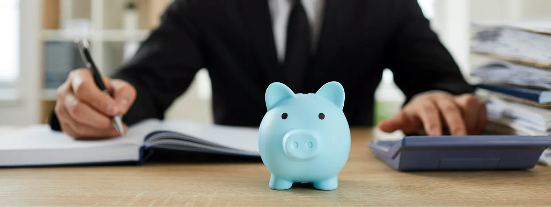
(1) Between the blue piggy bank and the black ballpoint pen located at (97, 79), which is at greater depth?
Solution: black ballpoint pen
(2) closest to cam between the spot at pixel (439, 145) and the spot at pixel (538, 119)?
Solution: spot at pixel (439, 145)
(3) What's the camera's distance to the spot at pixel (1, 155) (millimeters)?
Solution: 632
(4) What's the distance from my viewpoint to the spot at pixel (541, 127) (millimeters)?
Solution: 657
